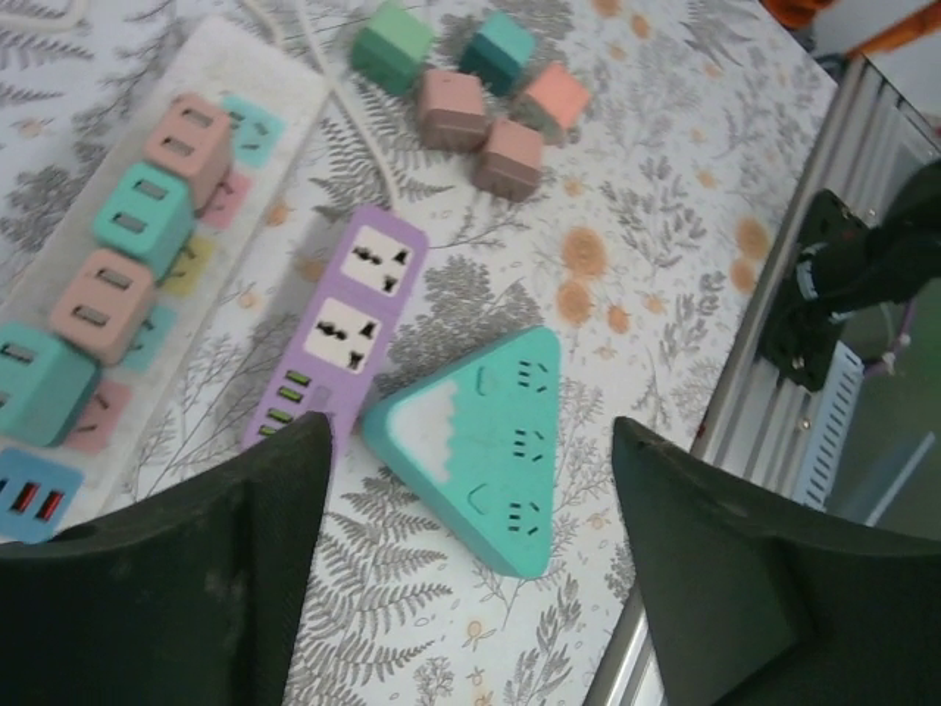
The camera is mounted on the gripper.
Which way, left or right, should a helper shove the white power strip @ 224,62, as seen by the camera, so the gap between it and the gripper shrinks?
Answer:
right
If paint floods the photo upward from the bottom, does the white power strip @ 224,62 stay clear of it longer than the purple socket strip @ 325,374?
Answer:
yes
